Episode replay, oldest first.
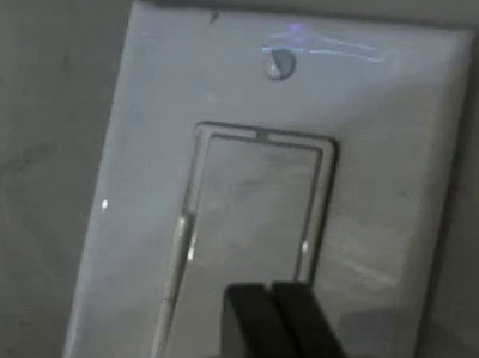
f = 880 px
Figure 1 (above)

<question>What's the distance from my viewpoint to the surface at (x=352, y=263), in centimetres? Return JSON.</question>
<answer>{"answer_cm": 20.0}</answer>
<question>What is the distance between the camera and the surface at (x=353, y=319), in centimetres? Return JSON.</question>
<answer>{"answer_cm": 19.8}</answer>
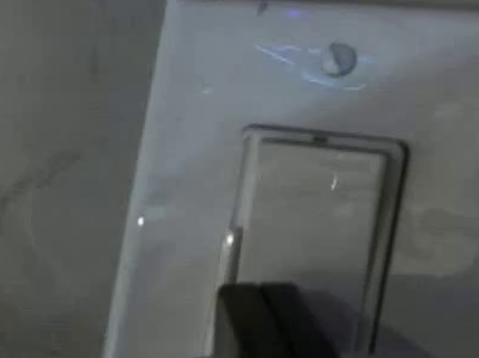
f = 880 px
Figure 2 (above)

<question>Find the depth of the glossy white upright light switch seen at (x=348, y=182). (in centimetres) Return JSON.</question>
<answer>{"answer_cm": 18.3}</answer>
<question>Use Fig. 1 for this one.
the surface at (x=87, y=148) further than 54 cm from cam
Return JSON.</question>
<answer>{"answer": false}</answer>
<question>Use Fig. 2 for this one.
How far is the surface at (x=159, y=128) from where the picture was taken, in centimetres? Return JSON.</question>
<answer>{"answer_cm": 19.6}</answer>
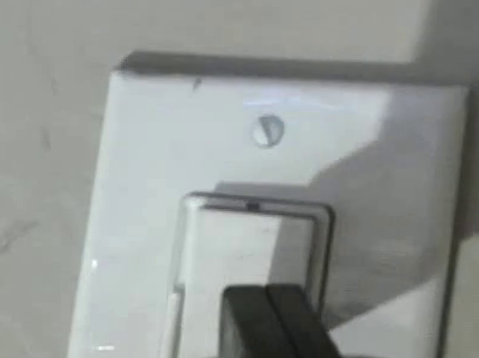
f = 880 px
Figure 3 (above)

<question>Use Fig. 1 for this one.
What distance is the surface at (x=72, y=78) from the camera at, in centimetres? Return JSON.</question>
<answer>{"answer_cm": 22.4}</answer>
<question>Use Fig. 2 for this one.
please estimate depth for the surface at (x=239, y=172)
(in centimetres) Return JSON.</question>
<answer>{"answer_cm": 18.9}</answer>
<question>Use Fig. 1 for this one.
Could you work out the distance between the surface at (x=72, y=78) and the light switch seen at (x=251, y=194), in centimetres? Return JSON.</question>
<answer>{"answer_cm": 5.7}</answer>
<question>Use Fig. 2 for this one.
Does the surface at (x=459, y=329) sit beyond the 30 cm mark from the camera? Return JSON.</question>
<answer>{"answer": false}</answer>
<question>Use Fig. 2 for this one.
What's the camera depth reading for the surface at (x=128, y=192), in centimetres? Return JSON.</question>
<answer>{"answer_cm": 19.8}</answer>
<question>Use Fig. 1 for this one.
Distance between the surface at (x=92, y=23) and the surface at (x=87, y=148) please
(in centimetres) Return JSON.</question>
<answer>{"answer_cm": 3.2}</answer>
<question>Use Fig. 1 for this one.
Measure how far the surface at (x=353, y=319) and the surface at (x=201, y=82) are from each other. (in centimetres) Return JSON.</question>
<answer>{"answer_cm": 6.6}</answer>
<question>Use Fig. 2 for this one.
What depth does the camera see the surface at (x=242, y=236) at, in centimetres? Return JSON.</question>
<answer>{"answer_cm": 18.7}</answer>
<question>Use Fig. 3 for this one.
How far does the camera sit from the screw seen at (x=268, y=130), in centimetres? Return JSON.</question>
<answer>{"answer_cm": 20.0}</answer>
